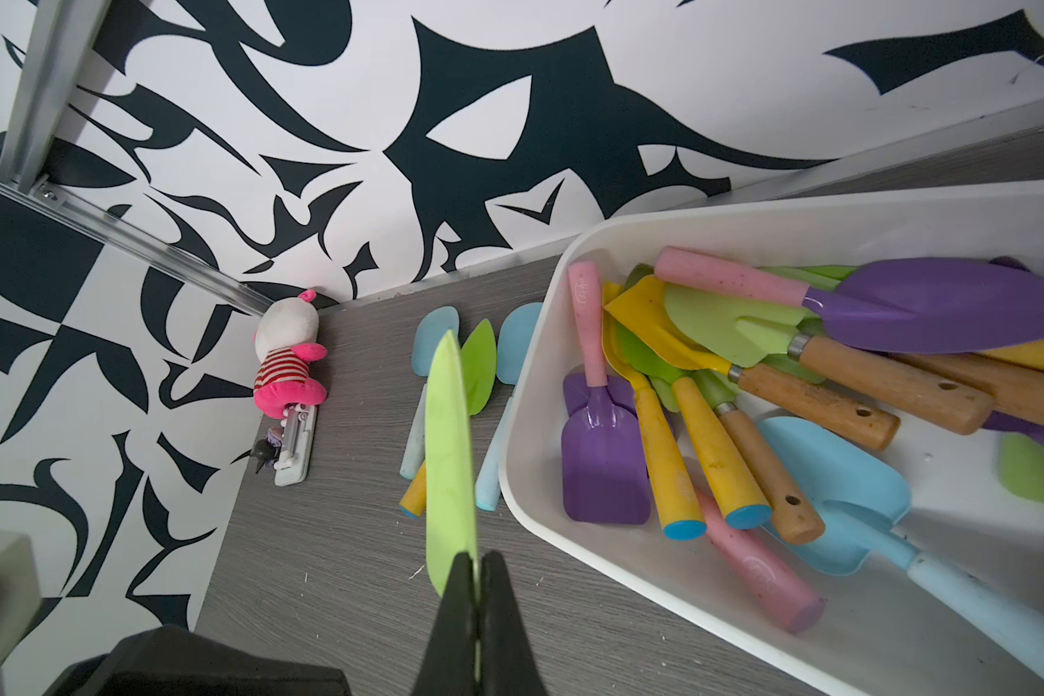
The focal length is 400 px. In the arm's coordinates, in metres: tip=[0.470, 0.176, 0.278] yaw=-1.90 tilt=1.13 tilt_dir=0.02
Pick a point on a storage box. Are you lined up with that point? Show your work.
Storage box: at (889, 642)
Spot straight below the gripper: (680, 591)
Error right in the picture ≈ 0.087 m
Error up in the picture ≈ -0.021 m
Picture right, in the arm's axes = (cos(yaw), sin(yaw)) = (cos(-1.90), sin(-1.90)) = (-0.323, -0.946)
Picture up, in the arm's axes = (-sin(yaw), cos(yaw)) = (0.946, -0.323)
Move = error right × picture right + error up × picture up = 0.087 × (-0.323, -0.946) + (-0.021) × (0.946, -0.323) = (-0.048, -0.076) m
New position = tip + move = (0.470, 0.176) + (-0.048, -0.076) = (0.422, 0.100) m
Length of the move = √((-0.048)² + (-0.076)²) = 0.090 m
Lined up (within 0.02 m)? 0.090 ≥ 0.02, so no
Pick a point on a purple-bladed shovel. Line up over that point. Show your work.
Purple-bladed shovel: at (607, 494)
Spot straight below the gripper: (680, 591)
Error right in the picture ≈ -0.048 m
Error up in the picture ≈ 0.064 m
Picture right, in the arm's axes = (cos(yaw), sin(yaw)) = (cos(-1.90), sin(-1.90)) = (-0.323, -0.946)
Picture up, in the arm's axes = (-sin(yaw), cos(yaw)) = (0.946, -0.323)
Move = error right × picture right + error up × picture up = -0.048 × (-0.323, -0.946) + 0.064 × (0.946, -0.323) = (0.076, 0.025) m
New position = tip + move = (0.470, 0.176) + (0.076, 0.025) = (0.546, 0.201) m
Length of the move = √(0.076² + 0.025²) = 0.080 m
Already lined up (within 0.02 m)? 0.080 ≥ 0.02, so no
